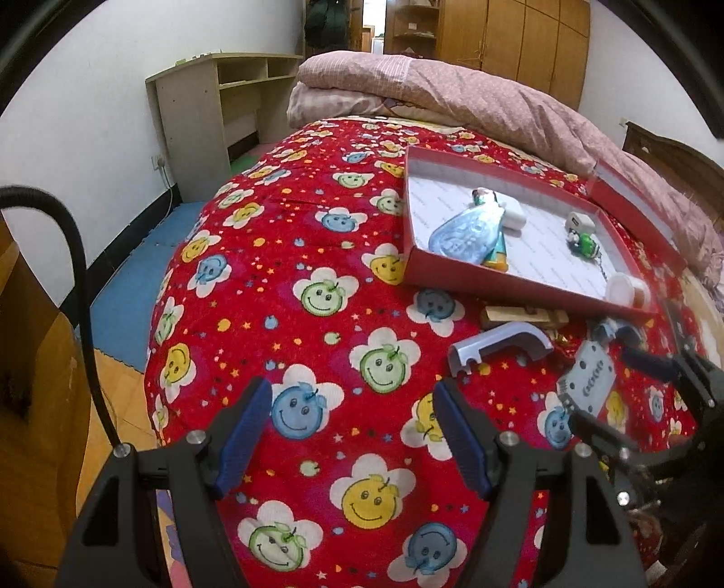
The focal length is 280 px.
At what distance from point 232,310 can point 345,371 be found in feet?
0.259

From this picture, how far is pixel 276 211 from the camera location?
221 mm

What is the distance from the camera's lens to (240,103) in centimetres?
136.6

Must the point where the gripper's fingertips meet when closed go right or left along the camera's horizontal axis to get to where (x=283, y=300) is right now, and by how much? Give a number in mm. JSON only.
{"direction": "left", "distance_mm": 42}

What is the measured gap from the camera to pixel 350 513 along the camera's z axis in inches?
4.16

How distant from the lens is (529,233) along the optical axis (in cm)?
22.7

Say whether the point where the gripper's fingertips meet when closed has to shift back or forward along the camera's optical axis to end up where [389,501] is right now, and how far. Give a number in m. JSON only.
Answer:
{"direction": "back", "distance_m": 0.020}

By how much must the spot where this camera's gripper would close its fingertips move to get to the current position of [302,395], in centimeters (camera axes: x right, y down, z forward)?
(-2.4, 0.9, 0.6)

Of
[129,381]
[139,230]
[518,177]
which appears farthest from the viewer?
[139,230]

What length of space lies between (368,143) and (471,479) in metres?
0.430

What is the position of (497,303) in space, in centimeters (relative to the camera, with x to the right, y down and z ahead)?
(10.4, -0.4, 17.6)

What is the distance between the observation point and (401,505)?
0.109 m

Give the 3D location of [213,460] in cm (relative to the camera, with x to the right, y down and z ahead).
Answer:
(-4.0, 4.4, 6.5)

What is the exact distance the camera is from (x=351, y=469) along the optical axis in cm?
11.9

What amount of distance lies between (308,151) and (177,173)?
4.073 feet

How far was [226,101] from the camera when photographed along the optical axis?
1214 mm

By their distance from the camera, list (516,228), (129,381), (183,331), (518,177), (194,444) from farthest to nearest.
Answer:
(129,381) > (518,177) > (516,228) > (183,331) > (194,444)

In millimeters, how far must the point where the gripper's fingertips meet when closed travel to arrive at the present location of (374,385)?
20

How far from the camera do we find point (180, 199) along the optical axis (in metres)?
1.208

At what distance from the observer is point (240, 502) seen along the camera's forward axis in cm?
10.1

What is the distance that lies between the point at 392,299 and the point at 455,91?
29.42 inches

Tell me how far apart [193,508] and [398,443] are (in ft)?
0.345

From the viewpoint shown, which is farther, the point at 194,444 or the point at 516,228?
the point at 516,228

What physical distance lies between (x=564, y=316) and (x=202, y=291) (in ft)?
0.859

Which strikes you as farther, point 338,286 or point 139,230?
point 139,230

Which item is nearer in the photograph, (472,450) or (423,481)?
(472,450)

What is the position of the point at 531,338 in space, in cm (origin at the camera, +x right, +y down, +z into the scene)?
(11.4, 1.8, 14.7)
